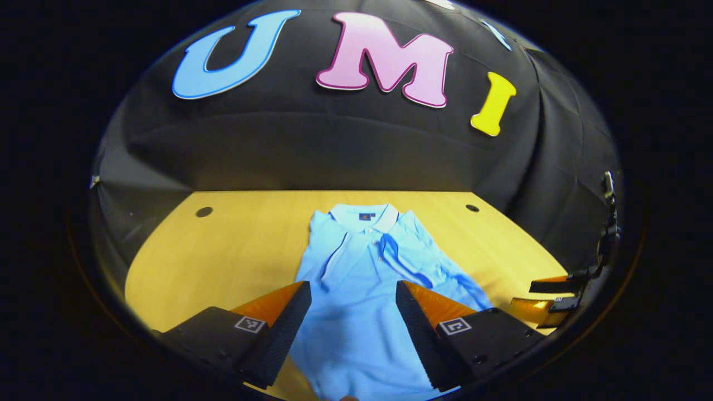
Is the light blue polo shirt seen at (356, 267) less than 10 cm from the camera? No
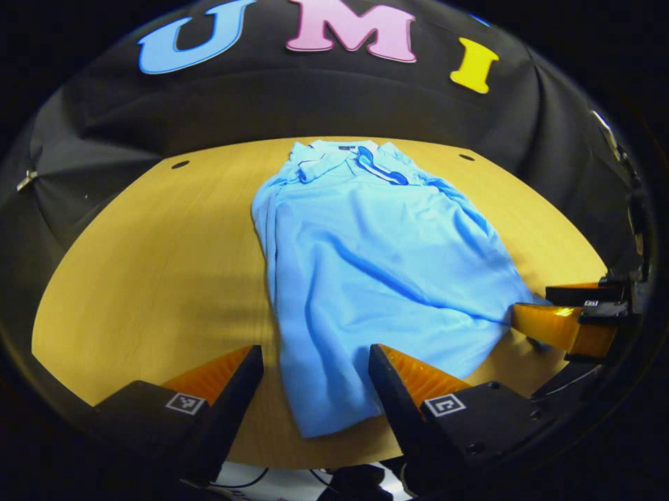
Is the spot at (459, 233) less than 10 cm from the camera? No
